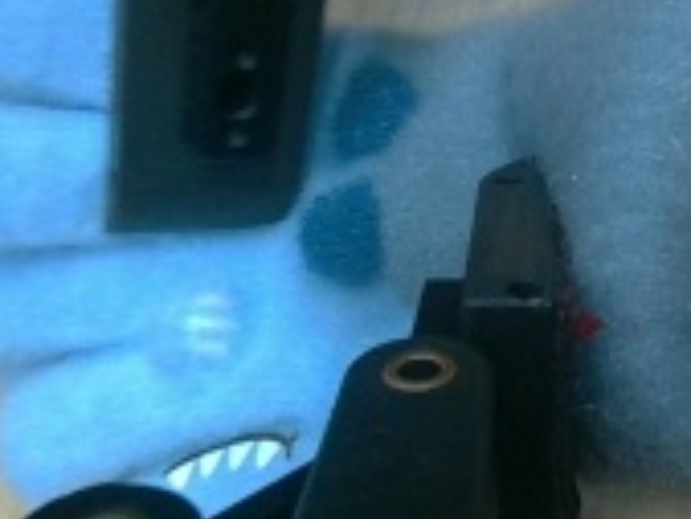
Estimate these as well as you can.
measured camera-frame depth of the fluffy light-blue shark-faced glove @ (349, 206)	12.2 cm.
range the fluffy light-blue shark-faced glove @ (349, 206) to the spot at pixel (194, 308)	2.8 cm.
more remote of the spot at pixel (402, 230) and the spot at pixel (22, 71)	The spot at pixel (22, 71).
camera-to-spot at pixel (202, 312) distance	13.3 cm.
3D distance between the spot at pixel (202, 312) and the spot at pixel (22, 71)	4.0 cm.
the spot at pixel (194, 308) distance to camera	13.4 cm.
